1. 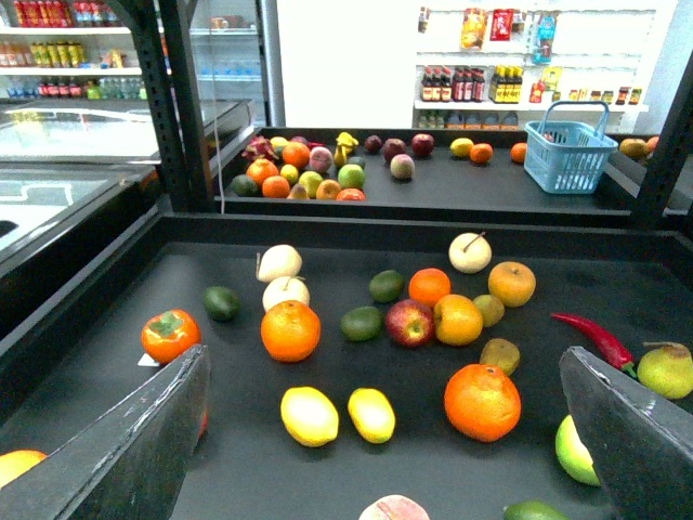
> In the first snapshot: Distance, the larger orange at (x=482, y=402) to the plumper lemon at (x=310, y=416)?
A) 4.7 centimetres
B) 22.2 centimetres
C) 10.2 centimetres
B)
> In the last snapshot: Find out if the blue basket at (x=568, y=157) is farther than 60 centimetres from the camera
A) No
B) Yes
B)
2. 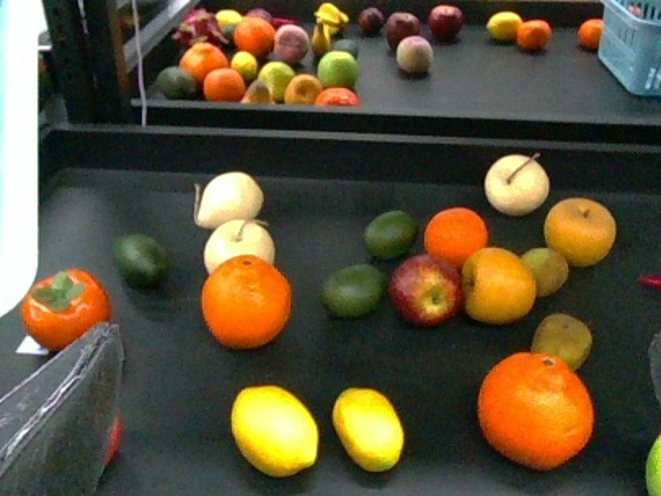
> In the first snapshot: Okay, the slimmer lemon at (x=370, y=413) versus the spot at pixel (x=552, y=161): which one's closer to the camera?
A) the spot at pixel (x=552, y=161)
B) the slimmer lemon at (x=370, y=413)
B)
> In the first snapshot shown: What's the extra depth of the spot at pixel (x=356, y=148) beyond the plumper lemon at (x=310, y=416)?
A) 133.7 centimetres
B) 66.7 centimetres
A)
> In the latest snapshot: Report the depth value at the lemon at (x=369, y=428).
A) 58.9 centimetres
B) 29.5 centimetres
A)
